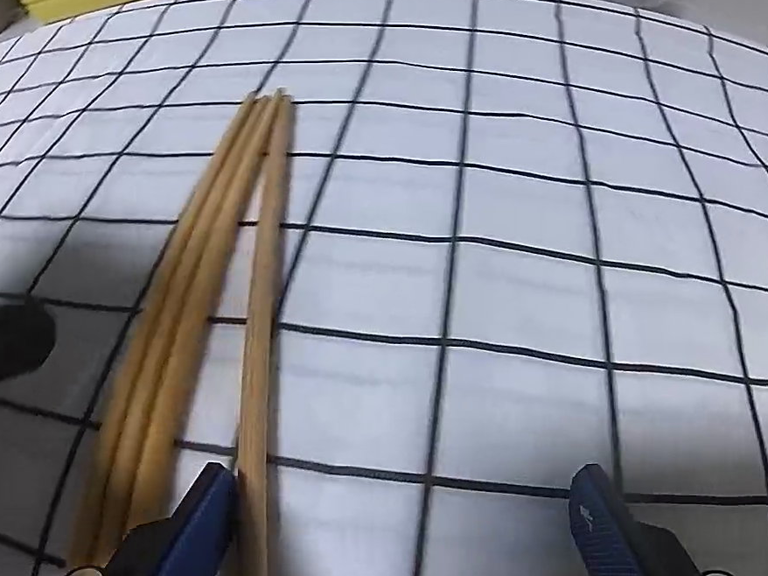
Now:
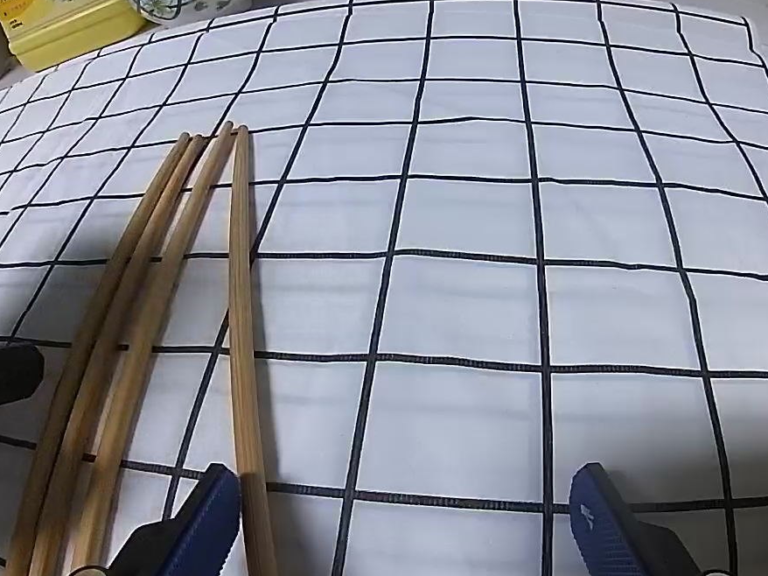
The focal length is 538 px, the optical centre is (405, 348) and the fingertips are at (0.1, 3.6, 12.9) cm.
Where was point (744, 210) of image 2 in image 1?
out of view
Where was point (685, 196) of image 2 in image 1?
[723, 213]
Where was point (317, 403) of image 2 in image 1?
[386, 385]
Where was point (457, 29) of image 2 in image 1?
[502, 25]
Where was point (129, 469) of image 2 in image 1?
[184, 448]
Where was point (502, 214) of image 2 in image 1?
[558, 212]
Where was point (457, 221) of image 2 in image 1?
[516, 213]
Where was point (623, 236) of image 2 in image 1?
[672, 245]
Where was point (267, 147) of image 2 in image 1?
[312, 119]
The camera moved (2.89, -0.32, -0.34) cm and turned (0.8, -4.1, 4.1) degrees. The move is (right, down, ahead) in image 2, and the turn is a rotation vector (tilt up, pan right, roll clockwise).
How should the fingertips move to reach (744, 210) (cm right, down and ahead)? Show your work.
Match in image 1: out of view, so can't triangulate
Depth ≈ 16.5 cm
Right of the camera ≈ 12.5 cm
Down from the camera ≈ -5.1 cm
Offset = (right, down, depth) - fingertips = (12.5, -5.1, 16.5) - (0.1, 3.6, 12.9) = (12.4, -8.7, 3.6) cm
Between the fingers? no
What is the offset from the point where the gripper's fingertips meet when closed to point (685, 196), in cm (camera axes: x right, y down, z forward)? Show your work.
Match in image 1: (723, 213)
Lens distortion: too large to triangulate
Depth ≈ 17.1 cm
Right of the camera ≈ 10.2 cm
Down from the camera ≈ -5.5 cm
Offset = (right, down, depth) - fingertips = (10.2, -5.5, 17.1) - (0.1, 3.6, 12.9) = (10.1, -9.1, 4.2) cm
Between the fingers? no
